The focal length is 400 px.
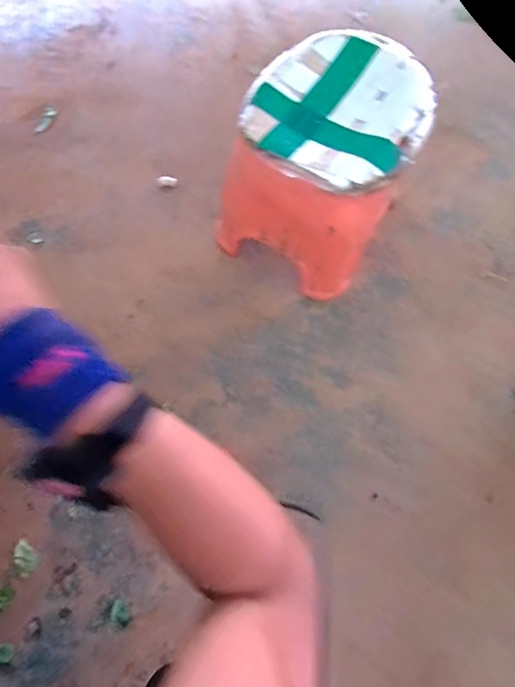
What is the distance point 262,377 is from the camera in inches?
25.60

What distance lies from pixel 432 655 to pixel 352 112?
746 mm

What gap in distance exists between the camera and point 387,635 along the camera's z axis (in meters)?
0.576

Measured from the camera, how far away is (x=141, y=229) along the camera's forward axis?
2.426 feet

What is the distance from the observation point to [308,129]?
20.89 inches

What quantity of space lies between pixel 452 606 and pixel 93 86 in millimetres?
1157

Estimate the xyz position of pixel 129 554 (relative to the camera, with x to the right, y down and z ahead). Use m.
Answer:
(-0.182, 0.301, 0.566)

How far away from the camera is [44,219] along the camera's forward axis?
2.489 ft

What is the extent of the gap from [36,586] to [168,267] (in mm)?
522

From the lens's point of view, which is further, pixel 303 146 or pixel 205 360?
pixel 205 360

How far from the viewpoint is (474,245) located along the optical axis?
0.755m

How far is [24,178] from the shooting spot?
786 millimetres

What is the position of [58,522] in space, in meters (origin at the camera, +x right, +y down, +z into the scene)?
(-0.288, 0.259, 0.574)

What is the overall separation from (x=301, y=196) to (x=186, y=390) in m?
0.343

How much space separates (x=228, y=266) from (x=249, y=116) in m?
0.252

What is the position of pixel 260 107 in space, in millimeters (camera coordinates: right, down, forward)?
(4, -318, 534)

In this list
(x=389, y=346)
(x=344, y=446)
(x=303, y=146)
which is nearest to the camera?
(x=303, y=146)

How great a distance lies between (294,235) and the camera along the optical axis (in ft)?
1.958

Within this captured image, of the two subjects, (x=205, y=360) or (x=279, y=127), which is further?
(x=205, y=360)

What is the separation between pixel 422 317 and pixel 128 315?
0.520 metres

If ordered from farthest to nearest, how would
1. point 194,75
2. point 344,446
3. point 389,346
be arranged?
point 194,75 > point 389,346 > point 344,446

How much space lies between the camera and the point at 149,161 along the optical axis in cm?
80.4

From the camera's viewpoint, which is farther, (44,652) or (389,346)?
(389,346)
